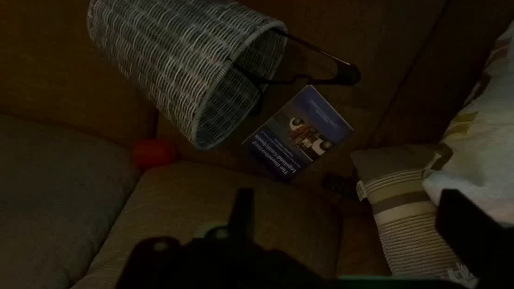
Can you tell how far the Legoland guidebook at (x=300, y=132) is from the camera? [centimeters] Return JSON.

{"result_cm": 83}

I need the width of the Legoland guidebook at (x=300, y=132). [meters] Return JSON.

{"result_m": 0.16}

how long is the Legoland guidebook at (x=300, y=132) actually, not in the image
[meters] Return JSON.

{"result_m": 0.23}

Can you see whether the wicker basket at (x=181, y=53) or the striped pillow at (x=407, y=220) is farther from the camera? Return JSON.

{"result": "striped pillow"}

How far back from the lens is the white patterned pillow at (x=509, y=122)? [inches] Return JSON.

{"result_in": 22}

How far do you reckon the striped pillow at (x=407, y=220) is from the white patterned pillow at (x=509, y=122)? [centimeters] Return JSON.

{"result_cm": 26}

